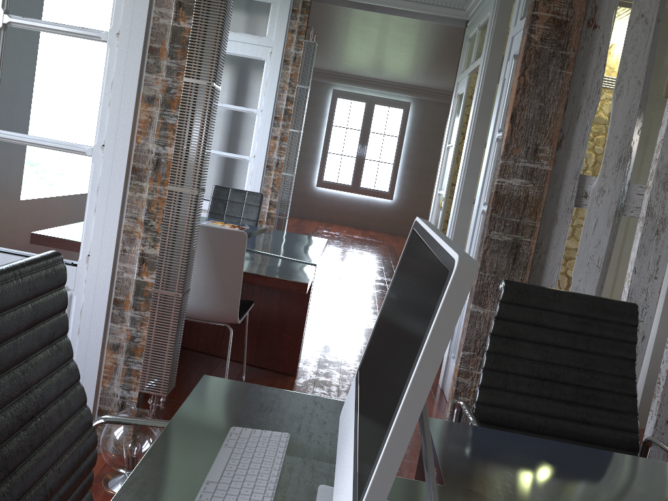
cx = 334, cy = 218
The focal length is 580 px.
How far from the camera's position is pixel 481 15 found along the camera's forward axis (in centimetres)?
465

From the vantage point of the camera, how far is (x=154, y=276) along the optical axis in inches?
86.5

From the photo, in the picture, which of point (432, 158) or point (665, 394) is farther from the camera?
point (432, 158)

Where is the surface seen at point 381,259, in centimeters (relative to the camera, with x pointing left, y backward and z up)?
(-68, -833, -59)

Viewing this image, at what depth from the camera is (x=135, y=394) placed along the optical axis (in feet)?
7.36

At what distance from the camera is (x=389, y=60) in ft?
30.3

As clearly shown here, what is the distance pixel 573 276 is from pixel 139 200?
1.62m

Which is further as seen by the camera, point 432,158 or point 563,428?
point 432,158

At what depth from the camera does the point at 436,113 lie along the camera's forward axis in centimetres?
1159

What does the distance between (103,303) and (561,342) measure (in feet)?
5.41

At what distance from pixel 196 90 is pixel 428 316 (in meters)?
1.71

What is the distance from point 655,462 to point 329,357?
2640mm

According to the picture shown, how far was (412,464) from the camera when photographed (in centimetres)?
262

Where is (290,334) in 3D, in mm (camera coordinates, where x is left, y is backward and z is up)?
(255, -3390, -681)

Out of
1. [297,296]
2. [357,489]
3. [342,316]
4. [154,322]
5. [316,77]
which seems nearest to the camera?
[357,489]

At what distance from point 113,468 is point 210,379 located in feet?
3.06

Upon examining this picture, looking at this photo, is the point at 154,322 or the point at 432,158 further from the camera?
the point at 432,158

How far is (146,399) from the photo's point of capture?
9.16 ft

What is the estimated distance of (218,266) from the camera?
8.45 feet

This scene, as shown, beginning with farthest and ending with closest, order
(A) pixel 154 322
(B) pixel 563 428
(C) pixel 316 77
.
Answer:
(C) pixel 316 77 > (A) pixel 154 322 > (B) pixel 563 428

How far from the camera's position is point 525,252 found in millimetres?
2033

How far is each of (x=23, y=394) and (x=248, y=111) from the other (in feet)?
14.6

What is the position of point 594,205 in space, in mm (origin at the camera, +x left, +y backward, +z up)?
(-924, -2049, 46)
